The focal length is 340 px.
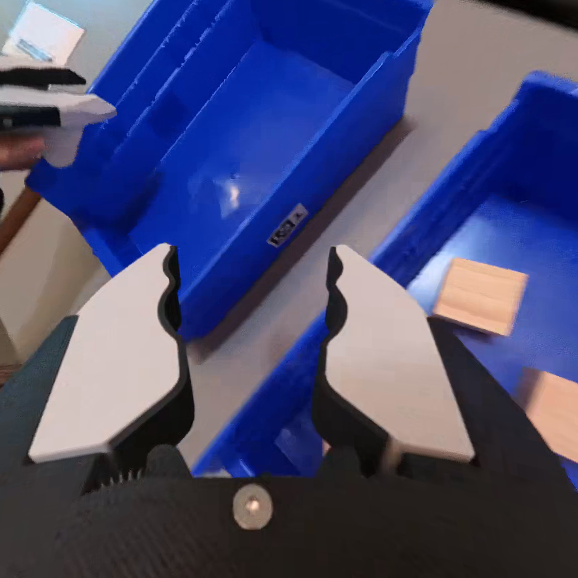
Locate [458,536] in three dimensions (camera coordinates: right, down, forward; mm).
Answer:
(22, 33, 52)

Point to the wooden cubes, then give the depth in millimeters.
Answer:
(479, 296), 224 millimeters

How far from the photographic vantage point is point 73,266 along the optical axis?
0.396 meters

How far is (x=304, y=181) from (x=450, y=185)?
90mm

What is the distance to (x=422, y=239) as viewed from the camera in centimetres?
22.2

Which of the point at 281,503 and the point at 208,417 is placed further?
the point at 208,417

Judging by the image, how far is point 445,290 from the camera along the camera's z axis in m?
0.230

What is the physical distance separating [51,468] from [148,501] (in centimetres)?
2.1

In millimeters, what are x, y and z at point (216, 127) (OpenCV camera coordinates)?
(-80, -174, 350)

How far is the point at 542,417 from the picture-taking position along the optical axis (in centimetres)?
20.8

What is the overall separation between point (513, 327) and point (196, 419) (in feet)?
0.867

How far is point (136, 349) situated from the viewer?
78 millimetres

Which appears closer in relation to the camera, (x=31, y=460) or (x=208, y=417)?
(x=31, y=460)

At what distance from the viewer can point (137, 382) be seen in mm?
71

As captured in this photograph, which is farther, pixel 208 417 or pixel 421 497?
pixel 208 417

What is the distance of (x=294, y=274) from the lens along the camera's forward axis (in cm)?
30.7

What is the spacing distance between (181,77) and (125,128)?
7.6cm

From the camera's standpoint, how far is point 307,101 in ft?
1.053
